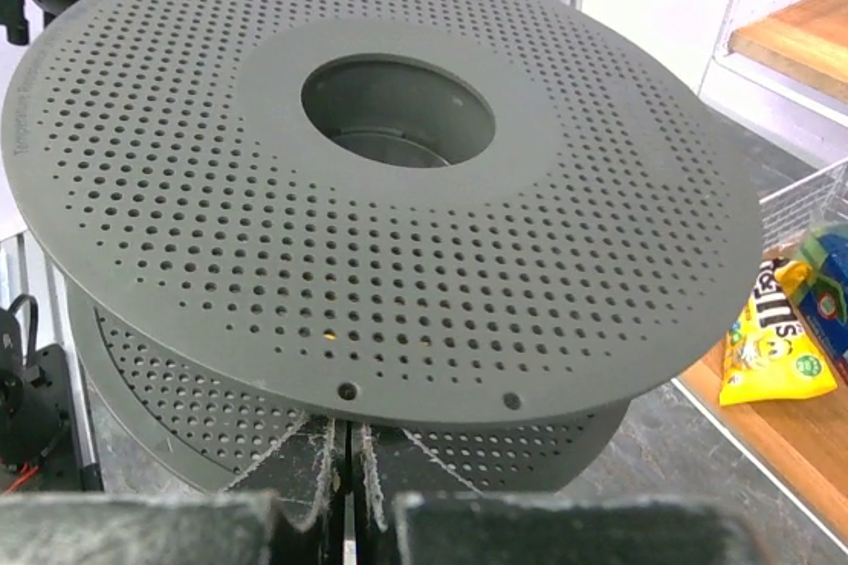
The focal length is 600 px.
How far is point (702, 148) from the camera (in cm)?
16.5
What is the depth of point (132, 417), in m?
0.164
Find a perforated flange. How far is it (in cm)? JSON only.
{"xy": [234, 125], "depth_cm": 14.6}
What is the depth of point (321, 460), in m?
0.092
